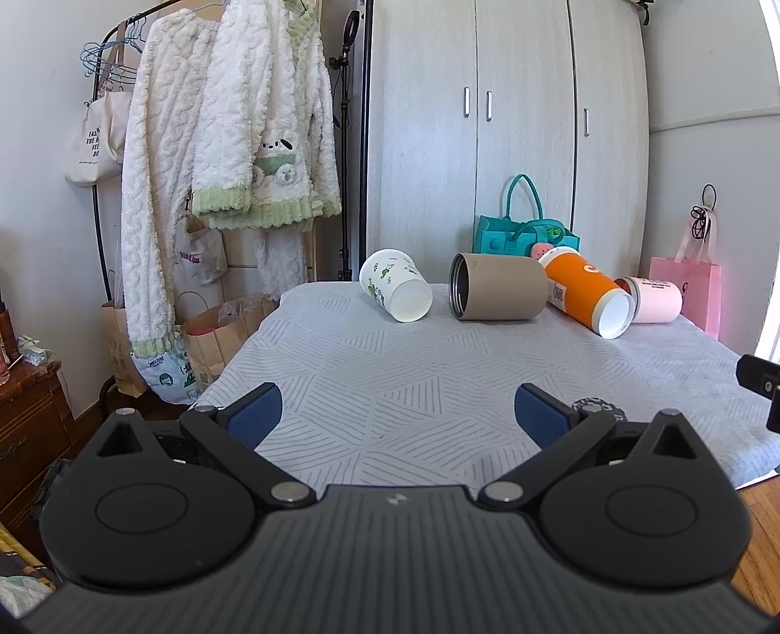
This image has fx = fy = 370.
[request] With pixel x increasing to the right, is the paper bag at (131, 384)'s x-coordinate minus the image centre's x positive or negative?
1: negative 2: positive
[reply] 1
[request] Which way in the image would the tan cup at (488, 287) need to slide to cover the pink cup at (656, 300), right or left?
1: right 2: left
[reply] 1
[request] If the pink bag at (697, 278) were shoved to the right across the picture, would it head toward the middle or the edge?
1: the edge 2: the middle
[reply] 1
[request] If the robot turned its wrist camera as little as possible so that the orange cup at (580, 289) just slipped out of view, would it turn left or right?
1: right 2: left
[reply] 2
